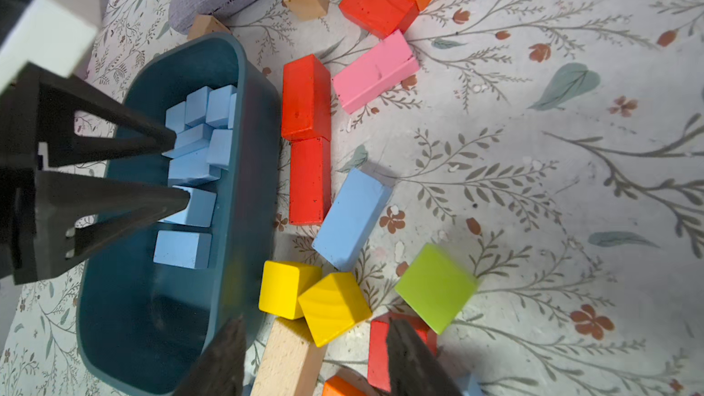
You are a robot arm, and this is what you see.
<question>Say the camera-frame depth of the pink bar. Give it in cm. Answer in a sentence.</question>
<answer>Its depth is about 21.7cm.</answer>
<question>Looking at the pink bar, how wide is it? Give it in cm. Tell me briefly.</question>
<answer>roughly 3.1cm</answer>
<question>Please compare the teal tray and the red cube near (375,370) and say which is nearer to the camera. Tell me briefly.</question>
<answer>Closer: the red cube</answer>
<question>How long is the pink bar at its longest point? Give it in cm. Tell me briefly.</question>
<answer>5.9cm.</answer>
